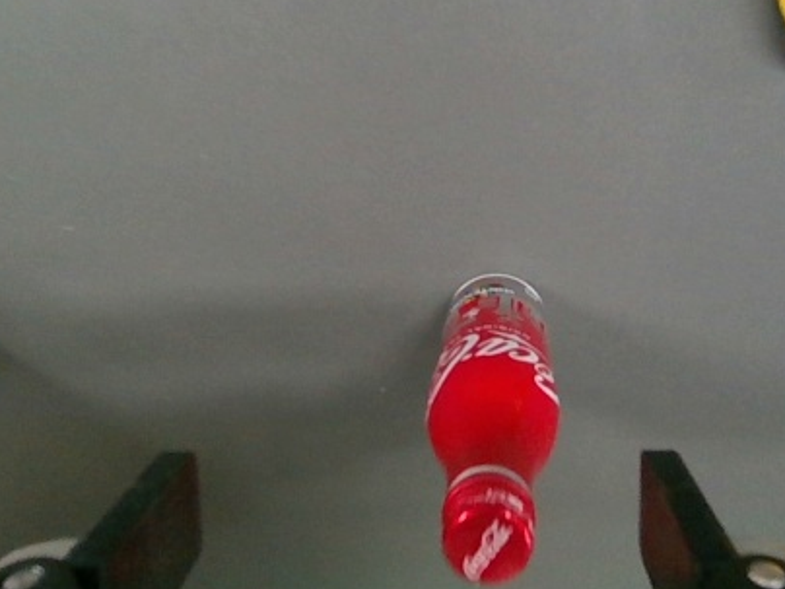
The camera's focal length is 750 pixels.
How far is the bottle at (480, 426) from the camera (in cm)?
25.0
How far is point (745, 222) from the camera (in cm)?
37.5
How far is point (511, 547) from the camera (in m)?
0.18
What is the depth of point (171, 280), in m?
0.39
